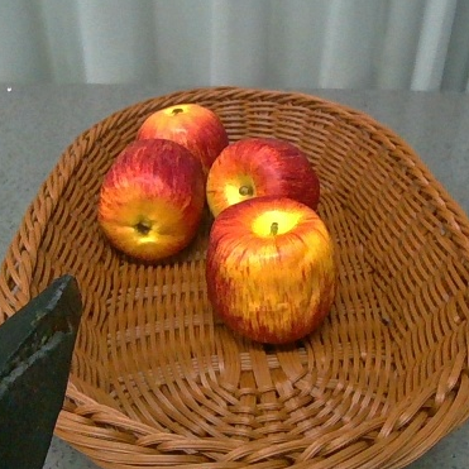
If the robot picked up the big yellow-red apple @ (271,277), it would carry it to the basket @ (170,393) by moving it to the left in the frame.
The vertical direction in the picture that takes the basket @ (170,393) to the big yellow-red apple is up.
